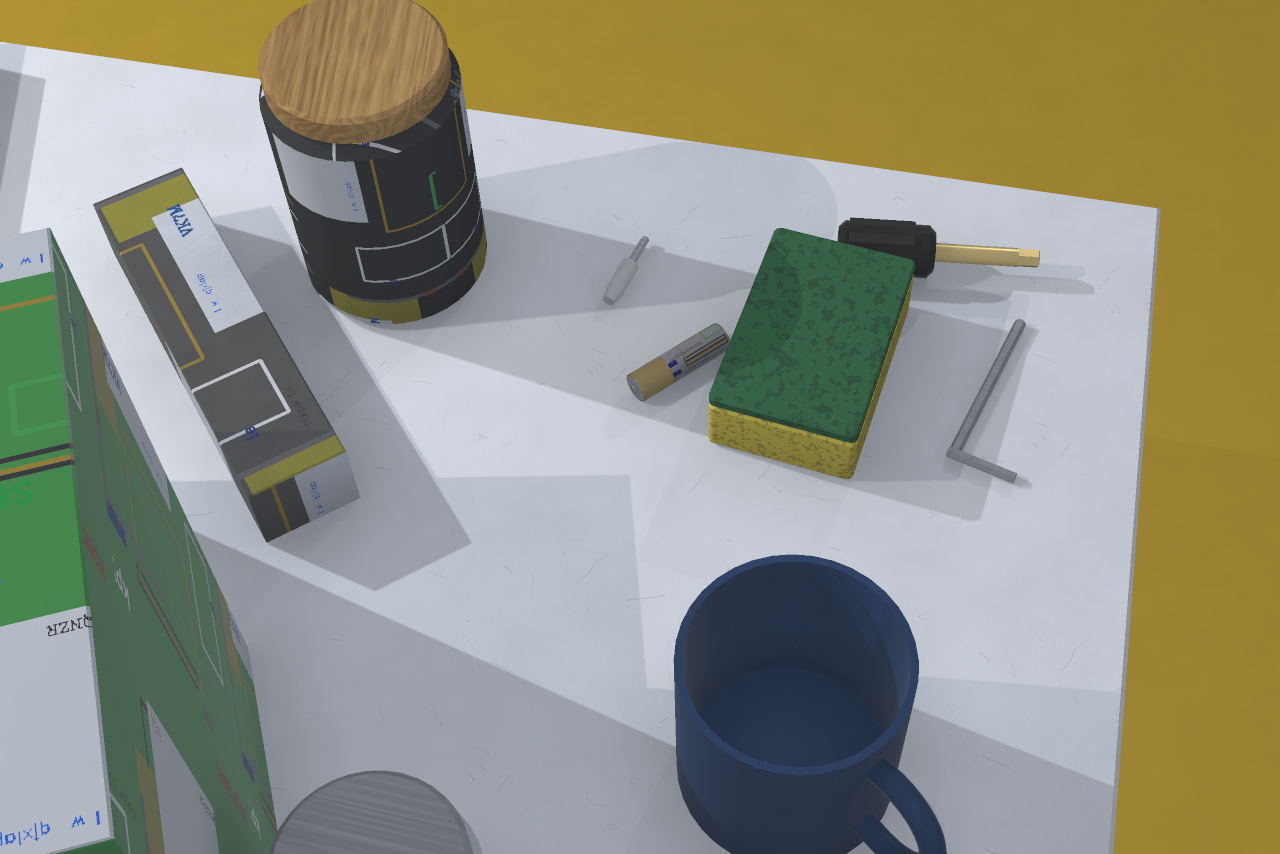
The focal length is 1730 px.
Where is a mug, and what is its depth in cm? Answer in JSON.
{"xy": [797, 702], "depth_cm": 70.3}
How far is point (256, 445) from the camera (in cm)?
74.0
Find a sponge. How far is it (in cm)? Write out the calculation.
Position in the image: (811, 352)
Edges: (736, 325), (886, 375)
Size in the image = sqrt((886 - 736)^2 + (375 - 325)^2) = 158 px
True size: about 7.0 cm
Depth = focal length * true size / size in the image = 1730 * 7.0 / 158 = 76.6 cm
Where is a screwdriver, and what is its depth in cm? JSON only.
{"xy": [926, 246], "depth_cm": 81.0}
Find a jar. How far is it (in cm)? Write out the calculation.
Position in the image: (374, 156)
Edges: (279, 174), (471, 144)
Size in the image = sqrt((471 - 279)^2 + (174 - 144)^2) = 194 px
True size: about 8.4 cm
Depth = focal length * true size / size in the image = 1730 * 8.4 / 194 = 74.9 cm
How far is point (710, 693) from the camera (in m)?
0.704
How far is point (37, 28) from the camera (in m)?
1.977
